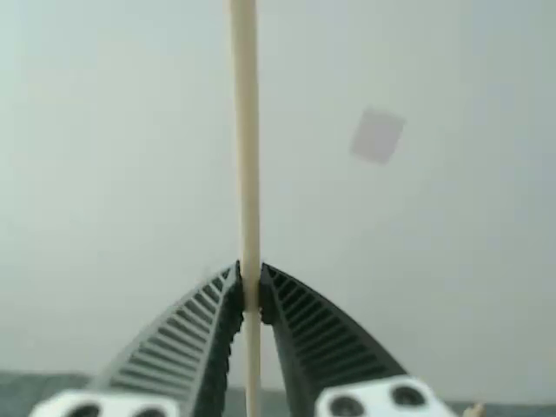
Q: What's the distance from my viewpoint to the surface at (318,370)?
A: 0.085 metres
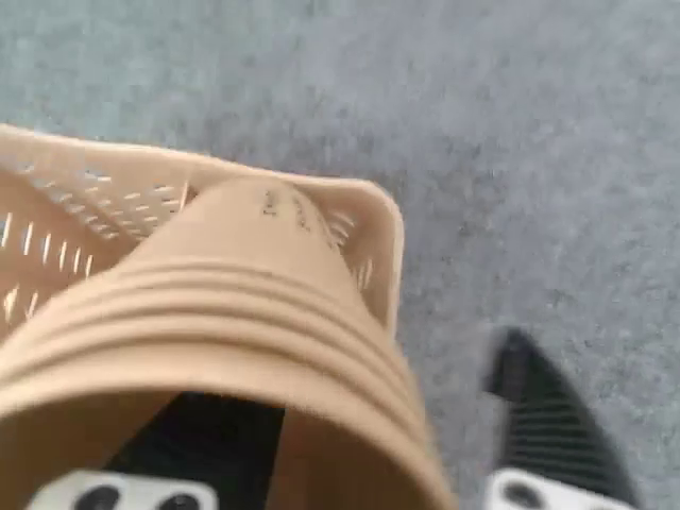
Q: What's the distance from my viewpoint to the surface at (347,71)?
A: 0.345 metres
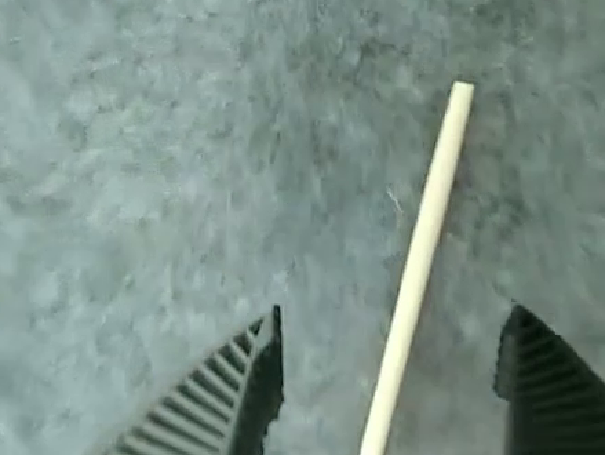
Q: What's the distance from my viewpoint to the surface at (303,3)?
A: 0.145 metres
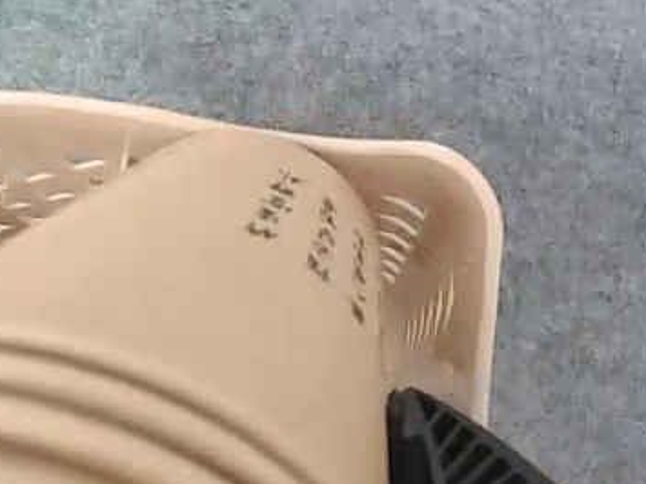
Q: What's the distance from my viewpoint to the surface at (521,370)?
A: 0.301 metres
